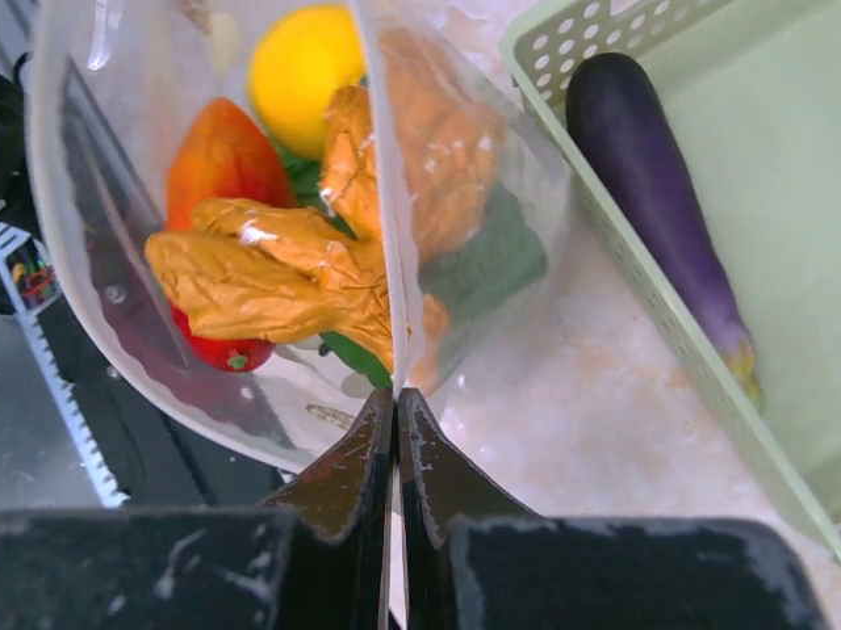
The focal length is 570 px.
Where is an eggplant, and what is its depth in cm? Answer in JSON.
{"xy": [619, 130], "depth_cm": 29.3}
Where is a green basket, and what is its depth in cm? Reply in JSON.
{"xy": [812, 88], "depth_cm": 31.7}
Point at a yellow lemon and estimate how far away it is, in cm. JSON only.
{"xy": [306, 62], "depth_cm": 21.0}
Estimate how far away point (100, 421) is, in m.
0.382
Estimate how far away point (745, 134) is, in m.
0.322
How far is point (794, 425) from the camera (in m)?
0.292
